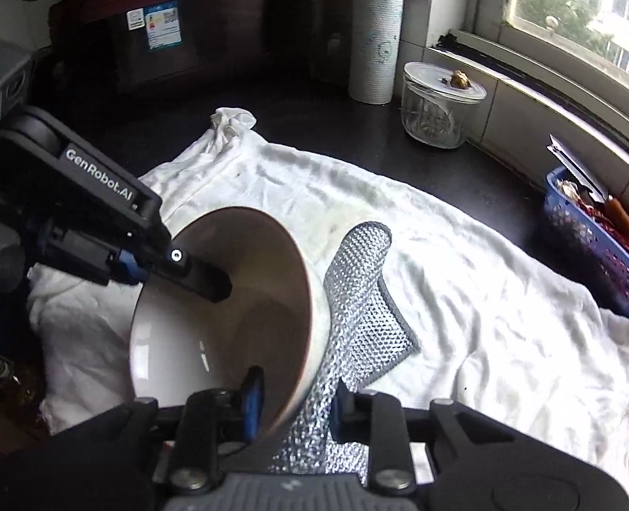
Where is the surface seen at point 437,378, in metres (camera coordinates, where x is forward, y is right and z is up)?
(0.194, 0.076, -0.073)

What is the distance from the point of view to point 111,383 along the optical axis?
18.2 cm

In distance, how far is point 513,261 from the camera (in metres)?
0.26

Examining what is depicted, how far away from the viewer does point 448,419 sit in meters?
0.07

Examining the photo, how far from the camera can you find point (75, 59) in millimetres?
336

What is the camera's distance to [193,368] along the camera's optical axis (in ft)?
0.48

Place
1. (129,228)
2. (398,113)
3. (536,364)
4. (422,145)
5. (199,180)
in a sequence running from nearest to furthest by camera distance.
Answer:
(129,228) < (536,364) < (199,180) < (422,145) < (398,113)

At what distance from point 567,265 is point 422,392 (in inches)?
8.38

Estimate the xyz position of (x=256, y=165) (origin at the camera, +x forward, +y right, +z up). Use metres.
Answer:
(0.347, -0.058, 0.092)

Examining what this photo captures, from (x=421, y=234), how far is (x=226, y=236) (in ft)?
0.62

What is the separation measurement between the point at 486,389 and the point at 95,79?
1.818ft

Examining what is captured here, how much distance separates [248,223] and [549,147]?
0.35 metres

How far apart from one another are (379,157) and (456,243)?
5.64 inches

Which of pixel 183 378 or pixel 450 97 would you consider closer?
pixel 183 378

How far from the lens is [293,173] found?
337mm

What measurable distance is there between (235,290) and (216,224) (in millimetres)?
31

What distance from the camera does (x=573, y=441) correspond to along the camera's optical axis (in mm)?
156

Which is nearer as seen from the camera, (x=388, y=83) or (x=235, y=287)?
(x=235, y=287)

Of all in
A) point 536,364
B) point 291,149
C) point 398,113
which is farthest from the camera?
point 398,113

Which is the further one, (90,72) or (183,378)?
(90,72)

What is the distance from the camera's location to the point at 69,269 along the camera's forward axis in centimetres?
16.7

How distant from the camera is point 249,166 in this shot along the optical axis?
1.130ft

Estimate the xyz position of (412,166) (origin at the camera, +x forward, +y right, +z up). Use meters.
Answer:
(0.365, 0.107, 0.099)
